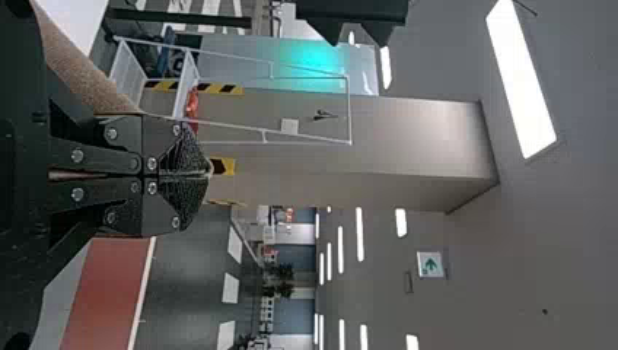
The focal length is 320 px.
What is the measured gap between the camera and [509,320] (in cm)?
212.9

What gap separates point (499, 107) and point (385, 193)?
1.073 meters

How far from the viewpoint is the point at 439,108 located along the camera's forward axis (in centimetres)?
249.2

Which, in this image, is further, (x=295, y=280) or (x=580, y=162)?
(x=295, y=280)

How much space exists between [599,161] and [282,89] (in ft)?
6.546

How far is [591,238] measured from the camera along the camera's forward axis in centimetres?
160.4

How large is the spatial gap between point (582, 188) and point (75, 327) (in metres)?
2.892

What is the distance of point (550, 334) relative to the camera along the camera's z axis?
70.86 inches

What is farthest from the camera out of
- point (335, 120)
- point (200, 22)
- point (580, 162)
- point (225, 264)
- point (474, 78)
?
point (225, 264)

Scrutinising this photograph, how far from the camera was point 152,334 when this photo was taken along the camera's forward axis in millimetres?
2857

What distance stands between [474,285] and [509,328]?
452 millimetres

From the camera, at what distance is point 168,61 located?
8.161 feet

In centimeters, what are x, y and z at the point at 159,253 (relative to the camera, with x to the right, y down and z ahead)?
(-145.9, 75.1, 297.9)

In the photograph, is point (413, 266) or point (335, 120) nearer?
point (335, 120)

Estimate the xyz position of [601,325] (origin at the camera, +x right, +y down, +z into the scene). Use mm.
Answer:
(1395, 739, 1530)

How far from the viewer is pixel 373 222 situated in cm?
569.2

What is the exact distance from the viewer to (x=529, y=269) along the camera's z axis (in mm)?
1985
